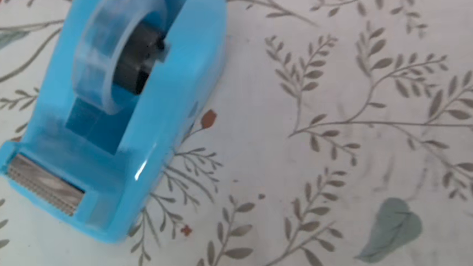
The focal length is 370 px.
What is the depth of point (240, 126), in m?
0.164
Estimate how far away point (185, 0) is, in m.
0.135
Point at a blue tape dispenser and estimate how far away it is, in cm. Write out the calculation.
Location: (137, 59)
Endpoints: (52, 57), (190, 127)
Size in the image = sqrt((190 - 52)^2 + (127 - 57)^2) = 155 px
Real size ≈ 5.6 cm
Depth = focal length * real size / size in the image = 370 * 5.6 / 155 = 13.4 cm
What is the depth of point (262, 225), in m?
0.154
